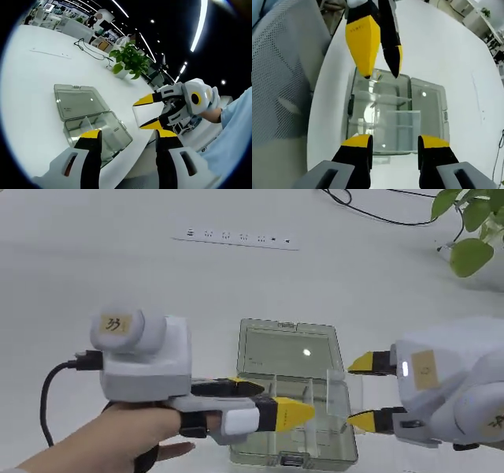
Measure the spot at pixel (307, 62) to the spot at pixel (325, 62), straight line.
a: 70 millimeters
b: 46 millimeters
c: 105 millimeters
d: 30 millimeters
b

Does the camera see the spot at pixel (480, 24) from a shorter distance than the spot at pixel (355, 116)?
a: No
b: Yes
a

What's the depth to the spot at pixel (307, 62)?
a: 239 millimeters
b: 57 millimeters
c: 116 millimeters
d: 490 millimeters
a

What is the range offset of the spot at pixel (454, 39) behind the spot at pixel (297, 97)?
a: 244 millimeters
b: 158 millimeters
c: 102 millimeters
a

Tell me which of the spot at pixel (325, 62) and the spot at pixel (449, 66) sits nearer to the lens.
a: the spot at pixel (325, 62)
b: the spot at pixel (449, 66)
a

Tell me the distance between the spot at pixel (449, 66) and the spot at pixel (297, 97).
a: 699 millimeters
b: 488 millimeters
b

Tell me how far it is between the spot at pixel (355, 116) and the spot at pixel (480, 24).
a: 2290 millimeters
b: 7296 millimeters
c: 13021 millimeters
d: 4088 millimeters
d

